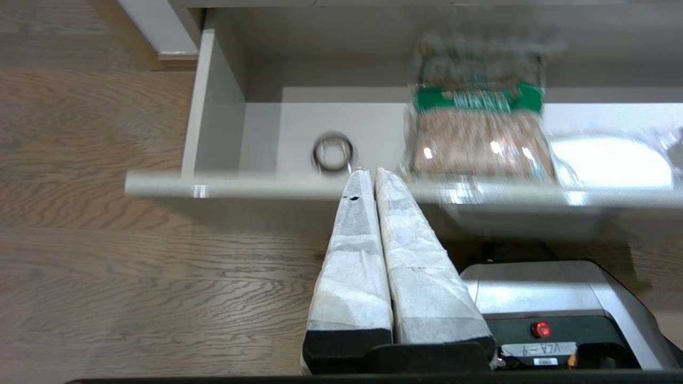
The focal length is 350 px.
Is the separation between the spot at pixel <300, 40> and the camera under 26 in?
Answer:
Yes.
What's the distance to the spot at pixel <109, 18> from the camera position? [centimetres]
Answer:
Close to 97 cm.
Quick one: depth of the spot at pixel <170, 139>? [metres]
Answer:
1.02 m.
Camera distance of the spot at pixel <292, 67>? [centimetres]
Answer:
59 cm or so.
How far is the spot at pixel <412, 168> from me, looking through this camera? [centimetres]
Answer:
52 cm or so.
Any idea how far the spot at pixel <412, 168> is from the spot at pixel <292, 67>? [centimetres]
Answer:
26 cm
